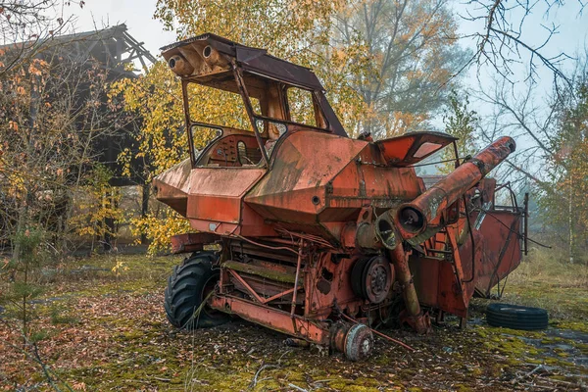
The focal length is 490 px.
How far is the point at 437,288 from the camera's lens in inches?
237

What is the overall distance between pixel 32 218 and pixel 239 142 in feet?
18.6

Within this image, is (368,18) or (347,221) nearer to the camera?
(347,221)

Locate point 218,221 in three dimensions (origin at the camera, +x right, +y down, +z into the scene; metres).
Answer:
(-0.76, 0.26, 4.88)

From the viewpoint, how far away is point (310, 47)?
10.5m

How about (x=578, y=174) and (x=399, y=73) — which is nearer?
(x=578, y=174)

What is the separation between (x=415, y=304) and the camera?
568 cm

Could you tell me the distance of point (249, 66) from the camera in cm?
454

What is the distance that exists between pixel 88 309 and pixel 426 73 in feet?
63.3

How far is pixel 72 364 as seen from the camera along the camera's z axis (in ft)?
14.9

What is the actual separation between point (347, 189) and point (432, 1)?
20734 millimetres

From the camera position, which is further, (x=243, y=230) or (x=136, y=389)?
(x=243, y=230)

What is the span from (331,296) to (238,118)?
484cm

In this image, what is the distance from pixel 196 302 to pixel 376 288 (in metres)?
2.12

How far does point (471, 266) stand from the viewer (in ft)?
20.3

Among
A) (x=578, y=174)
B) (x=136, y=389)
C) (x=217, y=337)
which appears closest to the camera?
(x=136, y=389)

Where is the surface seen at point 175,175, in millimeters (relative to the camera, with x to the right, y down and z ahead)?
(-1372, -233, 5676)

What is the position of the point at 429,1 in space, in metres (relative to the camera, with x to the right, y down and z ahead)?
(6.22, -8.92, 22.39)

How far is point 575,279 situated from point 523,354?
23.0 ft

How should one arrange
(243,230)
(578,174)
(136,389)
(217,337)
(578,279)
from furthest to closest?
(578,174)
(578,279)
(217,337)
(243,230)
(136,389)

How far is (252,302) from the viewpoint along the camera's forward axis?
5277mm

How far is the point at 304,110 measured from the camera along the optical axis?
8.76 metres

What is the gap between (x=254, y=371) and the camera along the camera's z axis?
4504mm
